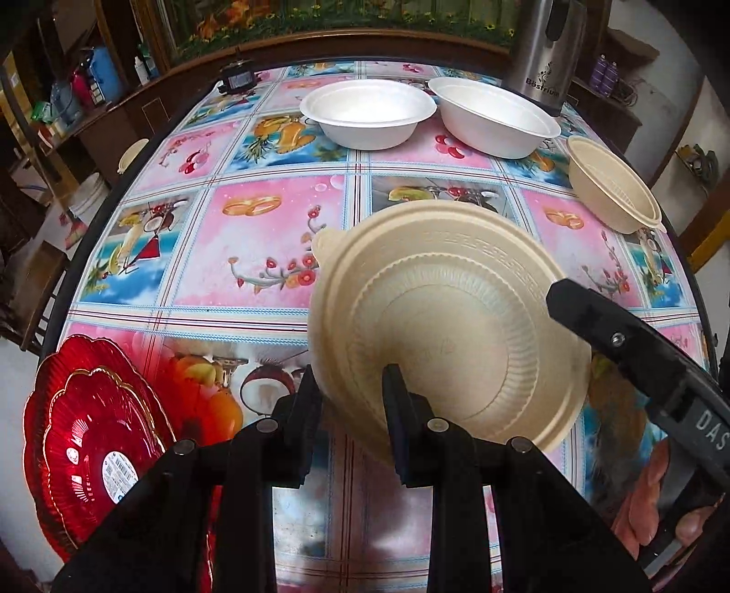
Who is nearer to the camera, the spot at pixel <329, 58> or the spot at pixel <185, 268>?
The spot at pixel <185, 268>.
What's the depth of the spot at pixel <430, 422> in this frame? A rough figure will do.
77 millimetres.
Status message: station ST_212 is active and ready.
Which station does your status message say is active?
The active station is ST_212.
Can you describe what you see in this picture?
My black gripper fingers are at a beige bowl on a table with a colorful fruit-patterned cloth, with more bowls, red scalloped dishes and a metal jug around it, and a person's hand at the right edge.
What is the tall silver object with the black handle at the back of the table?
It looks like a metal electric kettle or jug.
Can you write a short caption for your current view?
A gripper reaches for a bowl on a brightly patterned tabletop.
Find the depth of the beige ribbed plastic bowl @ <447, 329>. A rough figure will do.
143 millimetres.
